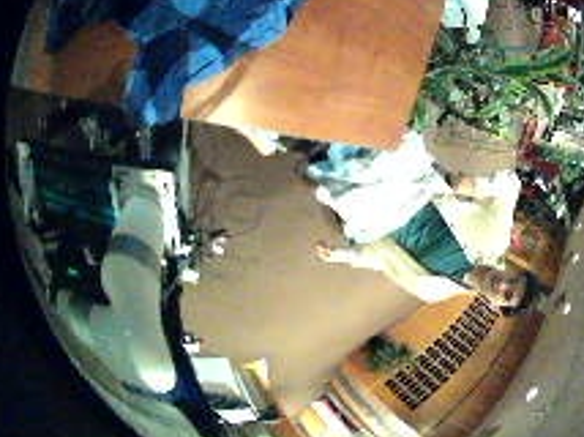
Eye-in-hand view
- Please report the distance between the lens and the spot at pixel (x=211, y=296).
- 165 cm
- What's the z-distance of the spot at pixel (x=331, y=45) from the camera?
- 25 cm
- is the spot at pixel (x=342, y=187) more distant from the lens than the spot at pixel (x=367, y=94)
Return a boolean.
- True
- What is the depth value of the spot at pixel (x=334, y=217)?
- 155 cm
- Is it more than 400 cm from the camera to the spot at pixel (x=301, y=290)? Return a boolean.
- False
